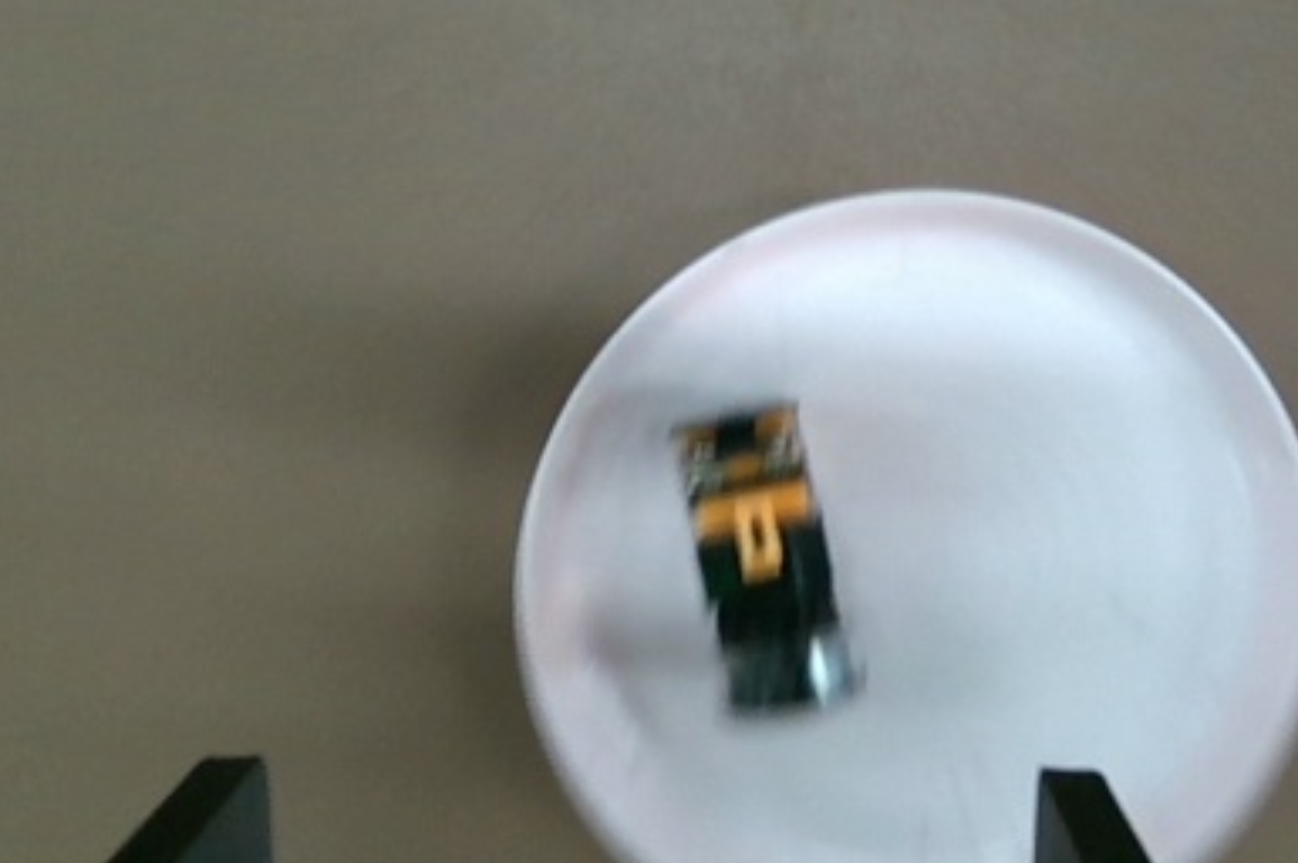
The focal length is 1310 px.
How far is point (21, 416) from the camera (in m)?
0.317
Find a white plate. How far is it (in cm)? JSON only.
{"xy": [1060, 473], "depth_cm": 30.7}
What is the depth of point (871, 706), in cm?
31.5
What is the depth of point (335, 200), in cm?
31.0
